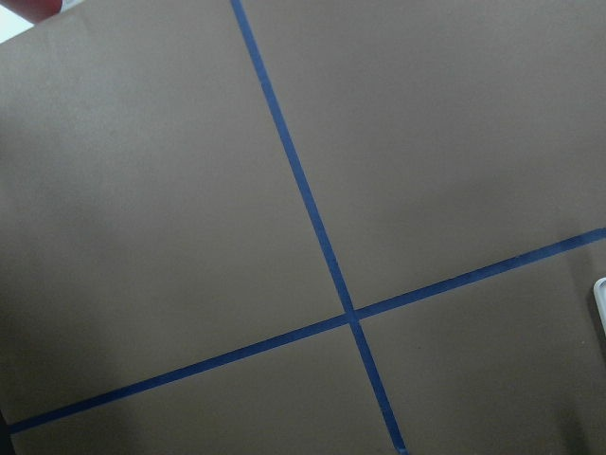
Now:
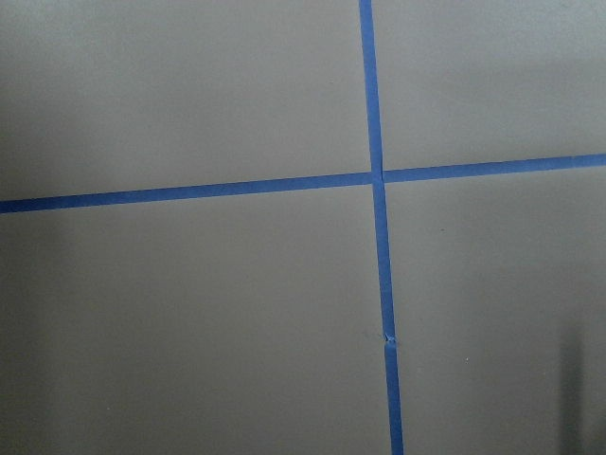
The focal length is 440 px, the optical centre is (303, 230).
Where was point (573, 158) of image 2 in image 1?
[517, 258]
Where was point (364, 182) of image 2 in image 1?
[341, 323]
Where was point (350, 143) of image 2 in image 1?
[322, 294]
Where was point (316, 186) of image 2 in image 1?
[304, 336]
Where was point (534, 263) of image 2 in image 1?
[510, 358]
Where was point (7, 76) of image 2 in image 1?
[53, 309]
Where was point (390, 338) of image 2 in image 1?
[402, 450]
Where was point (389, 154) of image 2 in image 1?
[356, 295]
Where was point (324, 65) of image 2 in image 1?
[283, 238]
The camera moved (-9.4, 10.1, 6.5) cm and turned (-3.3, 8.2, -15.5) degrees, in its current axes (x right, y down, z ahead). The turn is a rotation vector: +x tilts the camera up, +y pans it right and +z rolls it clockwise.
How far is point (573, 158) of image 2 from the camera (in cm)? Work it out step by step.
In image 1: (517, 258)
Lens distortion: small
Corrected for the turn = (517, 258) rotated by (3.3, -8.2, 15.5) degrees = (433, 277)
Parallax in x = 433 − 573 = -140 px
Pixels from centre = 433 − 303 = 130 px
Depth = (focal length × move right − pixels from centre × move ahead) ÷ parallax = (440 × (-9.4) − 130 × 6.5) ÷ (-140) = (-4136 − 845) ÷ (-140) = -4981 ÷ (-140) = 35.6 cm
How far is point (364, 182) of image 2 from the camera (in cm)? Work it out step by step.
In image 1: (341, 323)
Lens distortion: small
Corrected for the turn = (341, 323) rotated by (3.3, -8.2, 15.5) degrees = (256, 295)
Parallax in y = 295 − 182 = 113 px
Pixels from centre = 295 − 230 = 65 px
Depth = (focal length × move down − pixels from centre × move ahead) ÷ parallax = (440 × 10.1 − 65 × 6.5) ÷ 113 = (4444 − 422.5) ÷ 113 = 4021.5 ÷ 113 = 35.6 cm
